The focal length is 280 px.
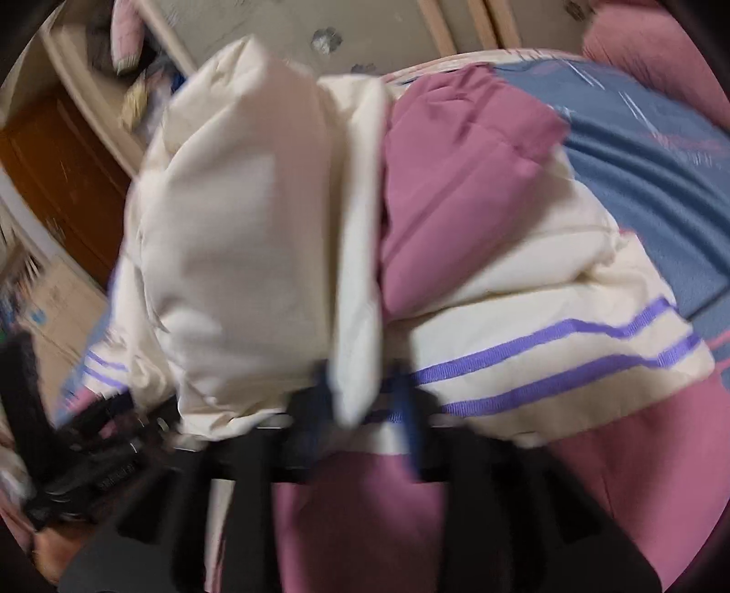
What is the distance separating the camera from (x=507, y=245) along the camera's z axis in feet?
0.351

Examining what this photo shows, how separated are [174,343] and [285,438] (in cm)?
5.9

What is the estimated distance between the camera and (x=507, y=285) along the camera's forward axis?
0.106 m

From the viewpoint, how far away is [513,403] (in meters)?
0.082

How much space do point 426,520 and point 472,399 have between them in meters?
0.048

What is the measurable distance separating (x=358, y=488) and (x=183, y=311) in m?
0.095

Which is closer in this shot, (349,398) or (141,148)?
(349,398)

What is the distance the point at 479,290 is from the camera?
0.111 metres

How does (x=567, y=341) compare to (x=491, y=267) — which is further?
(x=491, y=267)

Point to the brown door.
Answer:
[59,178]

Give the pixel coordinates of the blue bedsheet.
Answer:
[639,174]

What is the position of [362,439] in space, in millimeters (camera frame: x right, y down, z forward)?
(1, 55, 100)

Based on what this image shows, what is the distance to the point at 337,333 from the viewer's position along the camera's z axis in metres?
0.111

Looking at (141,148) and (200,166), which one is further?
(141,148)

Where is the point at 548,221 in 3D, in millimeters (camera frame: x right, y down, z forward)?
(82, -33, 100)

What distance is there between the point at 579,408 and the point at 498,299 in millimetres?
58

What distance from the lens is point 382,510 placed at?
0.083 m

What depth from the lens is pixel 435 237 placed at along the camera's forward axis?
10.8 cm

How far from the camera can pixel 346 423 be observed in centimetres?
9.7
